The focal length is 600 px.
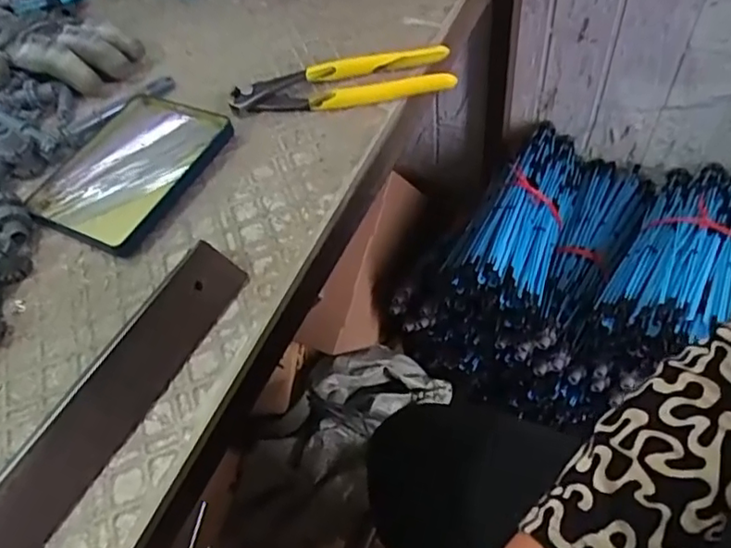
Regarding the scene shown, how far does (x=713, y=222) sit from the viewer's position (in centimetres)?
71.3

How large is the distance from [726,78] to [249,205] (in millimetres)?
617

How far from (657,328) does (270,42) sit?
484mm

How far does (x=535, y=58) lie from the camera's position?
790 mm

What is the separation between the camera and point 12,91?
46.9 centimetres

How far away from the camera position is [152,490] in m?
0.299

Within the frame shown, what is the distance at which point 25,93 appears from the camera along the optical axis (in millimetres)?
470

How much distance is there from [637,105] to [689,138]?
8.3 cm

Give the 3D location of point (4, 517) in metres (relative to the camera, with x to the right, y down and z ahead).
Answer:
(-0.169, 0.114, 0.281)

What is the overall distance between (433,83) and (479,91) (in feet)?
1.513

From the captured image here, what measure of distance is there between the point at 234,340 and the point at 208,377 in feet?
0.083

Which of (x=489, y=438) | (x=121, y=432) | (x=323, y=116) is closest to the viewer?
(x=121, y=432)

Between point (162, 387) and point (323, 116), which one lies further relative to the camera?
point (323, 116)

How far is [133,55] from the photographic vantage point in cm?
49.3

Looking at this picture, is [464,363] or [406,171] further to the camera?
[406,171]

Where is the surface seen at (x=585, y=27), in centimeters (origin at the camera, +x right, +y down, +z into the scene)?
(27.1, -30.4, 74.1)

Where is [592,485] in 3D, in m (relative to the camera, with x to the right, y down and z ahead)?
(0.112, 0.105, 0.298)

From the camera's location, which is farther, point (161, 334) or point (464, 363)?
point (464, 363)

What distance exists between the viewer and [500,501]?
23.43 inches

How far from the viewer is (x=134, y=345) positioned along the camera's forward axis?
330 mm

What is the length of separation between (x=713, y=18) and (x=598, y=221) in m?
0.268

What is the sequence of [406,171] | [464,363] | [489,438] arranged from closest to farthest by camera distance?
[489,438] → [464,363] → [406,171]

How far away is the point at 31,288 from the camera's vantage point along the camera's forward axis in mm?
382
